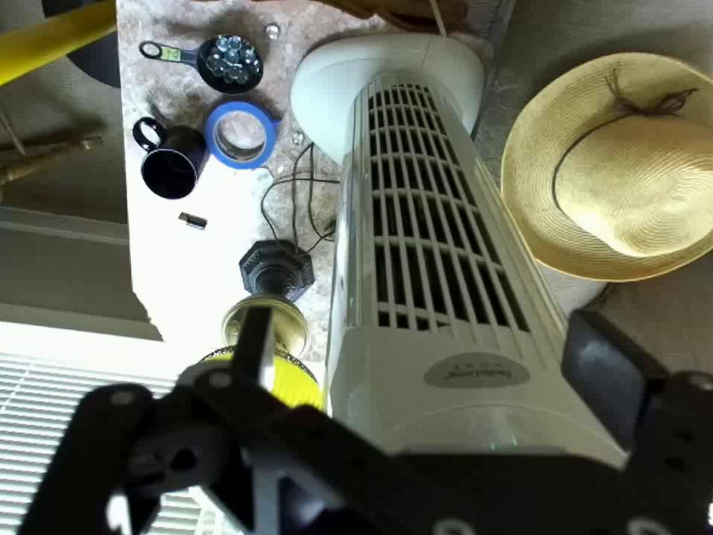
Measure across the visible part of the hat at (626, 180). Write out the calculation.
Real size ≈ 28.2 cm
Edge pixels: (579, 276), (686, 63)
Size in pixels = √((686 - 579)² + (276 - 63)²) = 238 px
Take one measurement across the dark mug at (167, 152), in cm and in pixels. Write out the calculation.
Real size ≈ 9.5 cm
Edge pixels: (158, 194), (173, 127)
Size in pixels = √((173 - 158)² + (194 - 127)²) = 69 px
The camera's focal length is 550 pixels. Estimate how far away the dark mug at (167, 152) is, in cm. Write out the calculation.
Distance = focal length × real size / size in pixels = 550 × 9.5 / 69 = 75.7 cm
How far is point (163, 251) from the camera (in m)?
0.919
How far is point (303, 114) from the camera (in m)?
0.756
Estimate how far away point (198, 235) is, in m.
0.899
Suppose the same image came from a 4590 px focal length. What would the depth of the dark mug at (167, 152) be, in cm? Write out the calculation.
Distance = focal length × real size / size in pixels = 4590 × 9.5 / 69 = 632.0 cm
